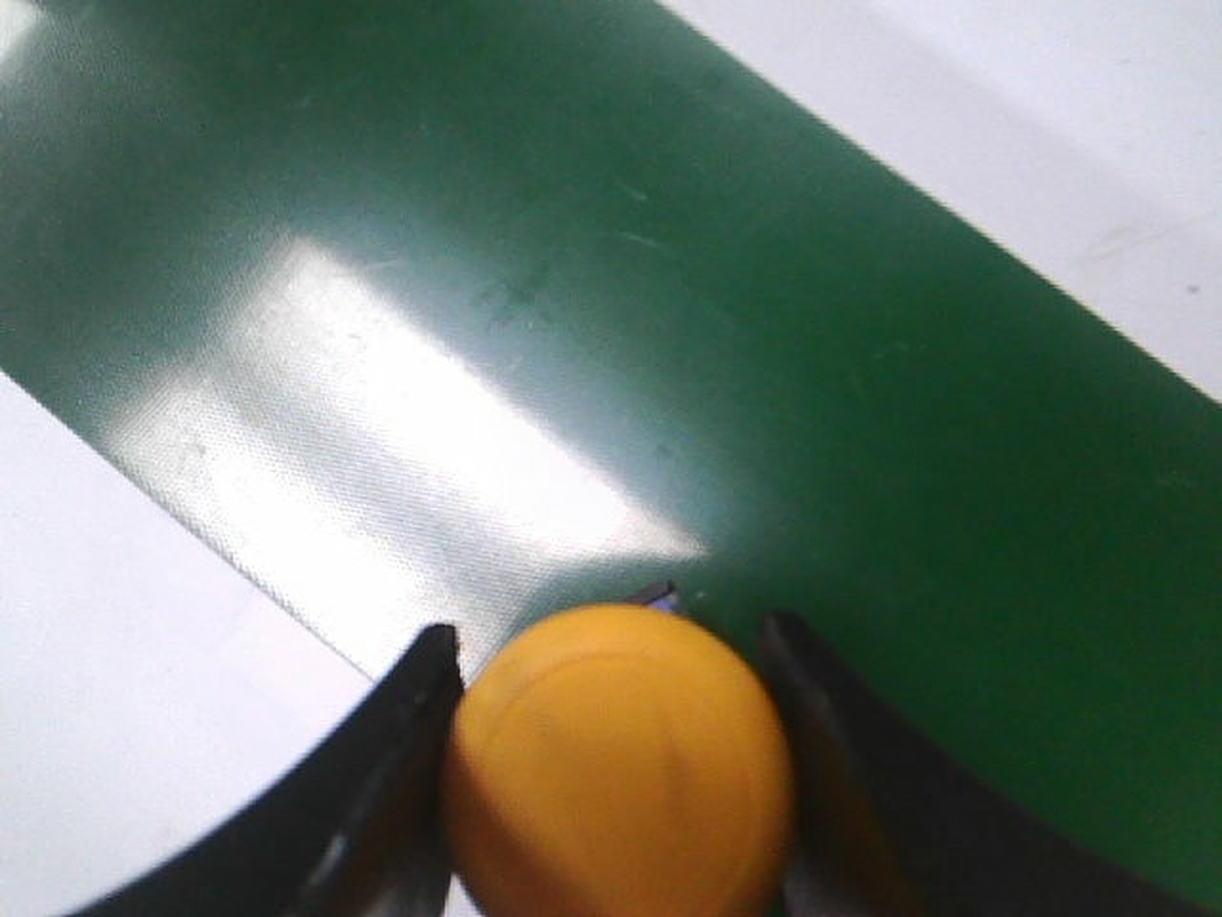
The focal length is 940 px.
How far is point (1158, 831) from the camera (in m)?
0.18
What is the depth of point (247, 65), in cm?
20.7
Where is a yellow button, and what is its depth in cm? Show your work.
Pixel: (621, 782)
Opposite edges: (447, 761), (787, 761)
Span in the image = 787 - 447 = 340 px
Physical span ≈ 3.4 cm
Depth = focal length × physical span / span in the image = 940 × 3.4 / 340 = 9.4 cm
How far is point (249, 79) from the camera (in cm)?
20.6
